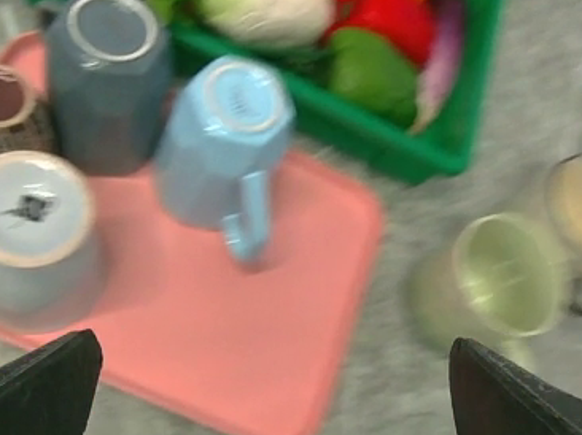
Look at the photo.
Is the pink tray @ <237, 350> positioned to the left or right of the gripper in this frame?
I'm going with left.
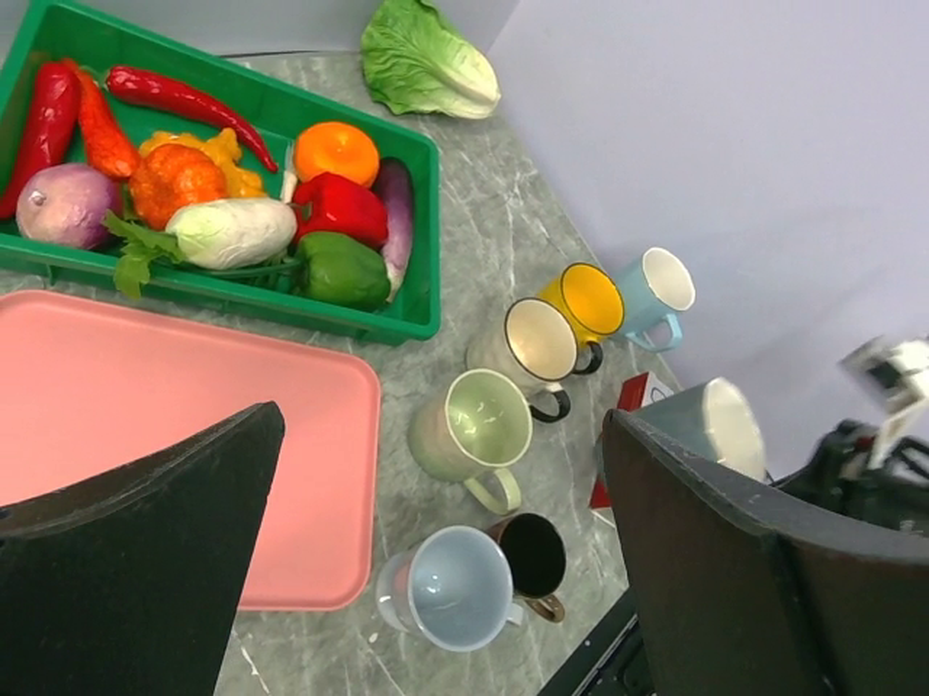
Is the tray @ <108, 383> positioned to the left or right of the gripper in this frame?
I'm going with left.
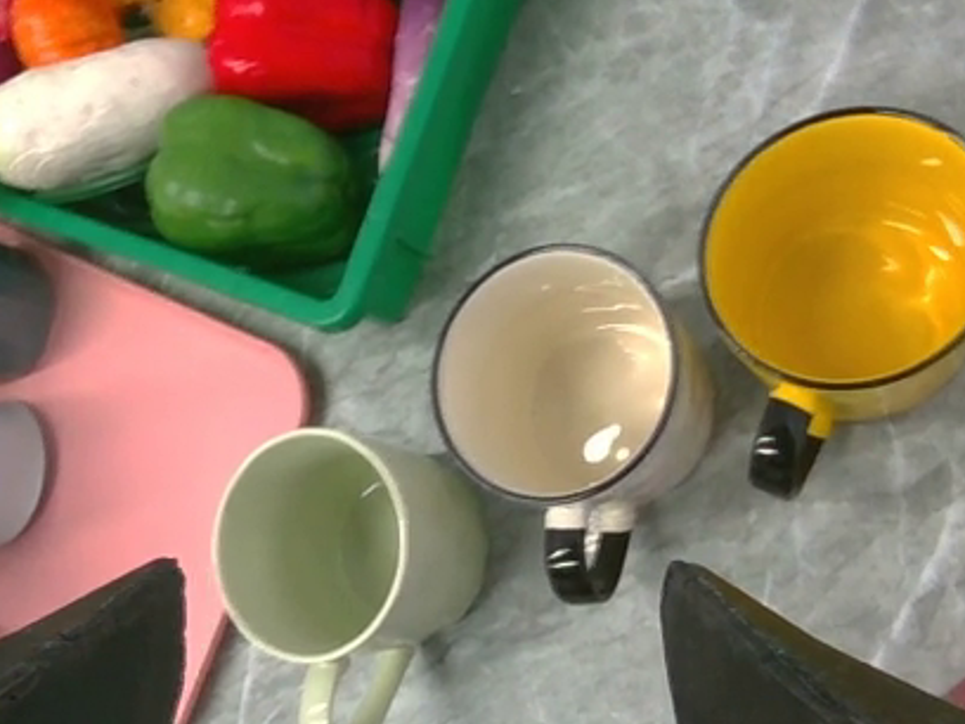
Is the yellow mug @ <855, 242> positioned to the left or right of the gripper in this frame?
I'm going with right.
